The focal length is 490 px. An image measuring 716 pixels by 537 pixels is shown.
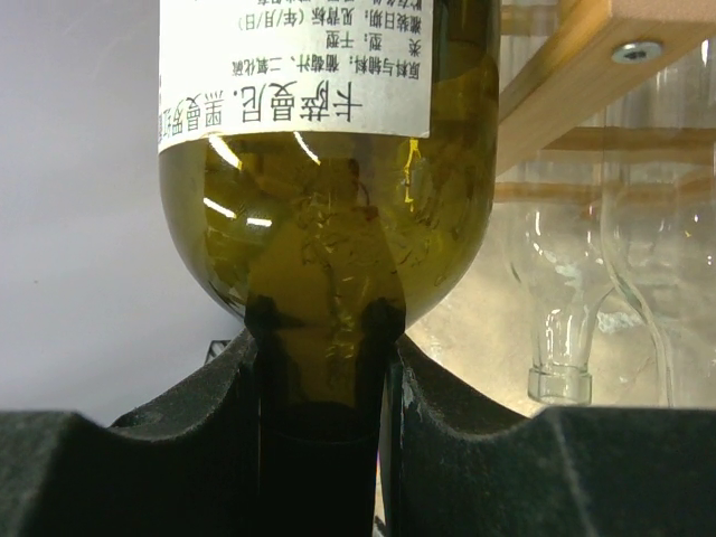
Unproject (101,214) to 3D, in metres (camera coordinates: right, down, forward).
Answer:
(-0.242, -0.051, 0.443)

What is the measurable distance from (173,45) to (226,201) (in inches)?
1.22

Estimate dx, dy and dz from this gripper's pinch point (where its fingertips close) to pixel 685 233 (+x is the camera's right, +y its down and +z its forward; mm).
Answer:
(111, -29, 6)

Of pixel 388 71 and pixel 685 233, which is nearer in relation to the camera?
pixel 388 71

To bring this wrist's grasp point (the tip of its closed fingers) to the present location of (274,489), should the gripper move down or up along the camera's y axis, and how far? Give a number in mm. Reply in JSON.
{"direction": "down", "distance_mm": 32}

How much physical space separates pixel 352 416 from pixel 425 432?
37 mm

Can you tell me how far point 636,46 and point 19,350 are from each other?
0.537 meters

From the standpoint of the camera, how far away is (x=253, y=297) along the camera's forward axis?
0.311 ft

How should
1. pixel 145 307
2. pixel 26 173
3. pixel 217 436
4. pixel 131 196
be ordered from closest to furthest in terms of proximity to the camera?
1. pixel 217 436
2. pixel 26 173
3. pixel 131 196
4. pixel 145 307

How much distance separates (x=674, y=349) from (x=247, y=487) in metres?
0.127

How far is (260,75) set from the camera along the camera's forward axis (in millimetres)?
79

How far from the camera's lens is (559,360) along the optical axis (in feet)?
0.814

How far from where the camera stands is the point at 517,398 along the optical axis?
338 millimetres

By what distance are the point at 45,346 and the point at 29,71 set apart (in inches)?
10.30

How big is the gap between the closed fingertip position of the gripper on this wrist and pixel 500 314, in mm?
230

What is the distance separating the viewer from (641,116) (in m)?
0.174

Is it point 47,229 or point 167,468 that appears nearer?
point 167,468

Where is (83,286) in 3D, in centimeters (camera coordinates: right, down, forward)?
(-27.2, 1.8, 46.3)

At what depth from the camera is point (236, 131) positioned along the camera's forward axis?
8.0 centimetres

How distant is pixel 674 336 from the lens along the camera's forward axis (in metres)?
0.146

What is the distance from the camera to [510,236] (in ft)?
1.132

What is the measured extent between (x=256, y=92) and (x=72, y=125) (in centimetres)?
39.7

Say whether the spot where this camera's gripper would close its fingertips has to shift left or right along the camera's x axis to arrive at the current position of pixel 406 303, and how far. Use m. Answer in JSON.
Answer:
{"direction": "right", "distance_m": 0.020}

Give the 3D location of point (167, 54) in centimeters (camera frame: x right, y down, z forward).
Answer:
(-3.6, -4.1, 9.1)

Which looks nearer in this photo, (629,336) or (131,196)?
(629,336)

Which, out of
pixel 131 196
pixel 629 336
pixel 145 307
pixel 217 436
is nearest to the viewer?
pixel 217 436

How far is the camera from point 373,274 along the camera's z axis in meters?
0.090
